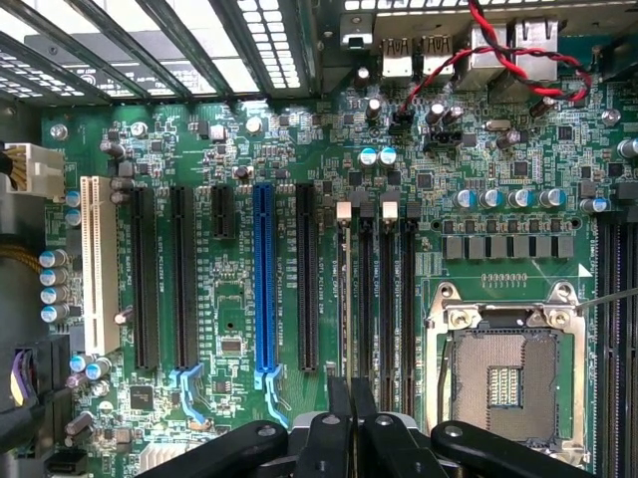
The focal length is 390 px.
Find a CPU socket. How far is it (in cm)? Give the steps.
Position in the image: (502, 383)
Edges: (425, 371), (585, 373)
Size in the image = sqrt((585 - 425)^2 + (373 - 371)^2) = 160 px
Real size: about 7.6 cm
Depth = focal length * real size / size in the image = 390 * 7.6 / 160 = 18.5 cm
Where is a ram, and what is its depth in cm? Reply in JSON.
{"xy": [345, 299], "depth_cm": 18.6}
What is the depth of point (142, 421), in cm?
19.9
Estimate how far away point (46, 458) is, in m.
0.195
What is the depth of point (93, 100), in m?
0.188
